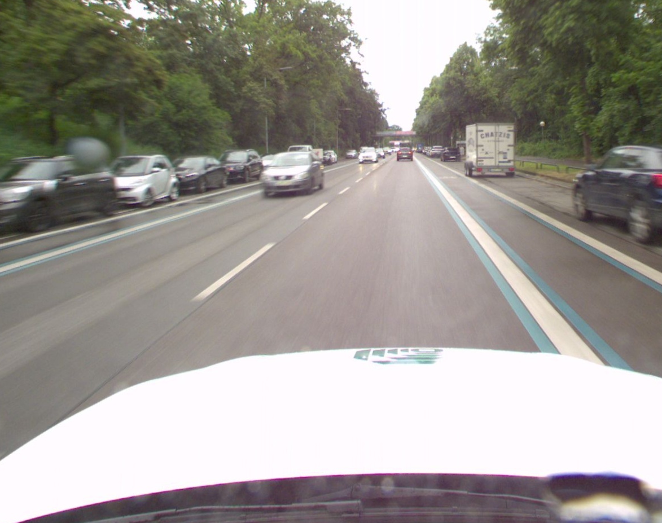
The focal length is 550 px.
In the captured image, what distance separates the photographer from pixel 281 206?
14.6m

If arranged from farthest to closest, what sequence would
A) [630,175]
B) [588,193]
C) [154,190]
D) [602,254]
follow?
1. [154,190]
2. [588,193]
3. [630,175]
4. [602,254]

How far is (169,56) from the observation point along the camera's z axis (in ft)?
98.0

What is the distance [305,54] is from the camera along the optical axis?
47778mm

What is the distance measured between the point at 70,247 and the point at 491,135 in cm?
1933

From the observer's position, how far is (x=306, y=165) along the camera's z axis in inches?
728

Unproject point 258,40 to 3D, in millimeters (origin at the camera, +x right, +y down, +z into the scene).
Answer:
(-6623, -19745, 48181)

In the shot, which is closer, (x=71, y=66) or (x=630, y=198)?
(x=630, y=198)

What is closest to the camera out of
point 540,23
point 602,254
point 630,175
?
point 602,254

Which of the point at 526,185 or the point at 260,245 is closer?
the point at 260,245

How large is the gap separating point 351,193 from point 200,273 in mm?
10881

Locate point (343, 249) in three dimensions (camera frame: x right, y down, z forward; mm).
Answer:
(214, -194, 8190)

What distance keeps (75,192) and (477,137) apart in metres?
17.2

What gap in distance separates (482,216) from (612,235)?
9.91 ft

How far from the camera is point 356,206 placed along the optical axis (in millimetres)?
13562

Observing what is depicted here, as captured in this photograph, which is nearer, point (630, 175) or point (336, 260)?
point (336, 260)

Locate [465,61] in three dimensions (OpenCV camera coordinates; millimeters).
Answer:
(13888, -20034, 52707)

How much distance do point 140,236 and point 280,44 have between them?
40729 mm

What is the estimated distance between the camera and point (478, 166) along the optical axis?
2447cm

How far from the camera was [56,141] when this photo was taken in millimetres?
21799

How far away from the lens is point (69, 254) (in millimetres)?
8952

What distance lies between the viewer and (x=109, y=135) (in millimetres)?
23648

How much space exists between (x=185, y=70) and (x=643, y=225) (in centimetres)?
2815
